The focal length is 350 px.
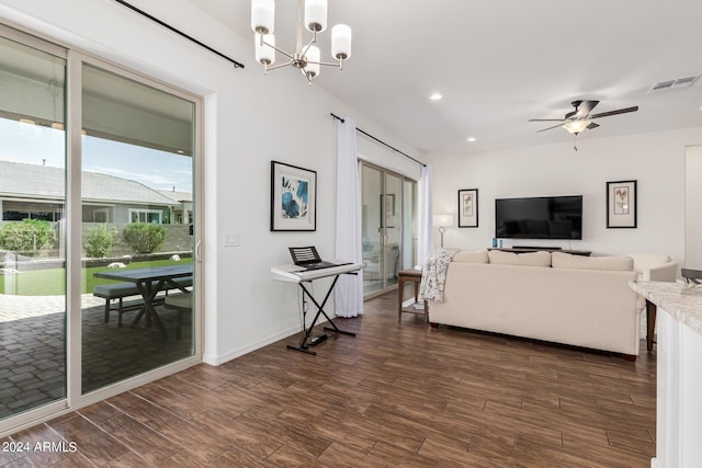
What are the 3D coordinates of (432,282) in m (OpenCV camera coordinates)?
(0.94, 0.55, 4.01)

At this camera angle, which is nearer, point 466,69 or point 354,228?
point 466,69

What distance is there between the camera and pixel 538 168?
6.88 m

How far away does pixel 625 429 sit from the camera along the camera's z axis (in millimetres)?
2035

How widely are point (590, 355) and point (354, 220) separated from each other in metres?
2.88

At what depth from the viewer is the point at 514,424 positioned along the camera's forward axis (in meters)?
2.08

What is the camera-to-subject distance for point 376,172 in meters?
5.98

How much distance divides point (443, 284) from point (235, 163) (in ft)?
8.35

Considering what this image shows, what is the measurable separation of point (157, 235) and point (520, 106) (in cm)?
473

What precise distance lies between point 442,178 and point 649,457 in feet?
21.4

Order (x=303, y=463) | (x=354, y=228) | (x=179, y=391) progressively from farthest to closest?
(x=354, y=228)
(x=179, y=391)
(x=303, y=463)

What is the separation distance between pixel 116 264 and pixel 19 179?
0.75 meters

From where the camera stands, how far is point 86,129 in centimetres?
228

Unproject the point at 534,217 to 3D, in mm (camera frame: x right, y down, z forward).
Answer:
(3550, -318, 6742)

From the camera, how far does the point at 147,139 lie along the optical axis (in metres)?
2.63

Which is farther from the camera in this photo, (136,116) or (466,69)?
(466,69)

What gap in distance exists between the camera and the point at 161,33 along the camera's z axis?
2488mm

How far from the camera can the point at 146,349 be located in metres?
2.66

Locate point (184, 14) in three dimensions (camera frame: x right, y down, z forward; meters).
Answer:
(-1.26, -1.66, 2.64)

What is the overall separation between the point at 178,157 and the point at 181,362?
1.67 metres

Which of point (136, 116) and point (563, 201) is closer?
point (136, 116)

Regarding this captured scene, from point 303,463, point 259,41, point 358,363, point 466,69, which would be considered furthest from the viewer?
point 466,69

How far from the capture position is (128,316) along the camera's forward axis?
257 centimetres
